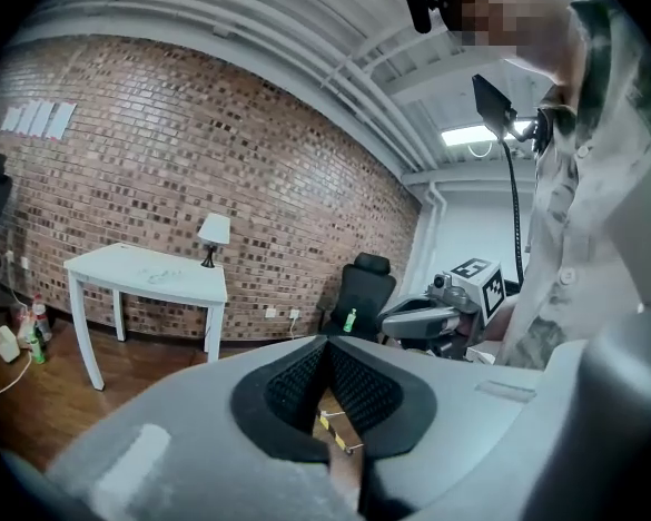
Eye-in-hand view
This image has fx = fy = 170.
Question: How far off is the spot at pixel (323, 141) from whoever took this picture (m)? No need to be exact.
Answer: 1.40 m

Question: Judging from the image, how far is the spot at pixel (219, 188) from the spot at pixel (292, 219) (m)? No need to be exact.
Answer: 0.63 m

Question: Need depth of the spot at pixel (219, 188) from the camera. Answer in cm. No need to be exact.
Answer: 103 cm

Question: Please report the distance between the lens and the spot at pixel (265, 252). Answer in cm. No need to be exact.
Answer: 133 cm

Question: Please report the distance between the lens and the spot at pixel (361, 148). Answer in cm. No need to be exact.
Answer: 168 cm

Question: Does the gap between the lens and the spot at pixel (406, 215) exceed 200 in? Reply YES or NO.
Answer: NO

